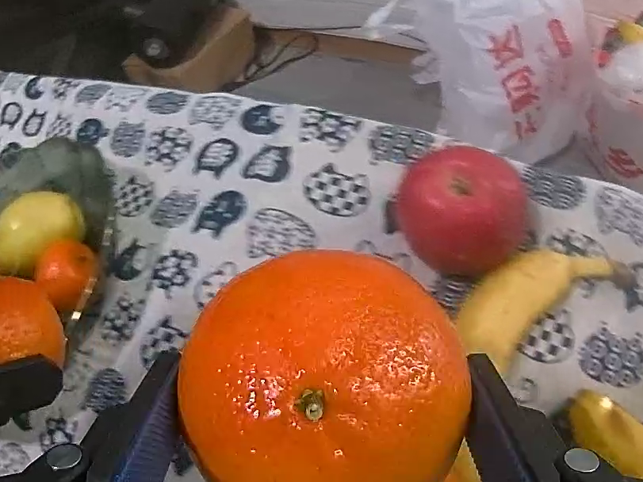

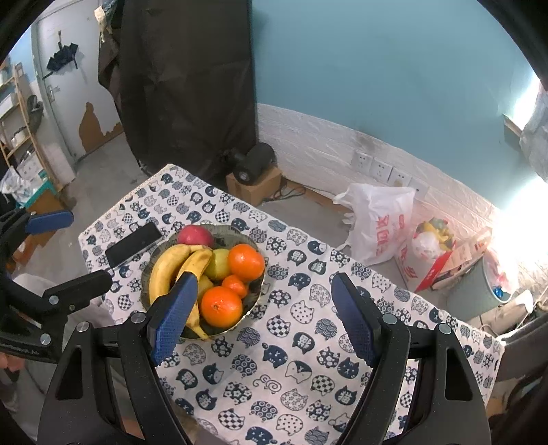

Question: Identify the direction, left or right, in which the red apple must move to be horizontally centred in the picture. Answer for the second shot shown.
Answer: right

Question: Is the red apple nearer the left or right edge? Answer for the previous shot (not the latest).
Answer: right

